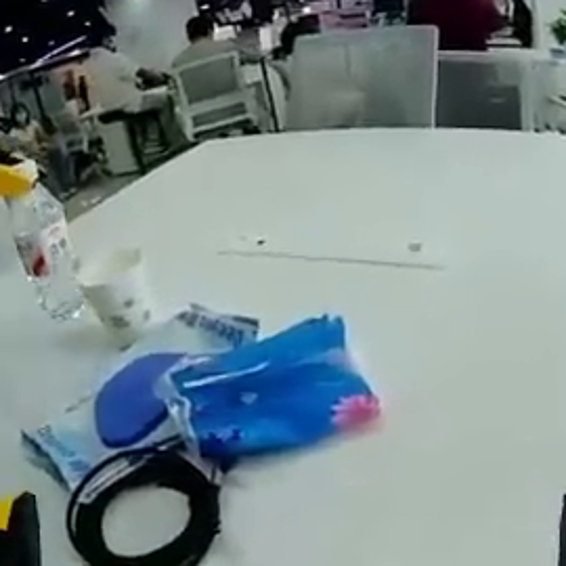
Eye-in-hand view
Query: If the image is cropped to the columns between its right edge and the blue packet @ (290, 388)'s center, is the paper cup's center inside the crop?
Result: no
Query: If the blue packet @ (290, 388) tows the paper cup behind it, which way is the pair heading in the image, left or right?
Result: right
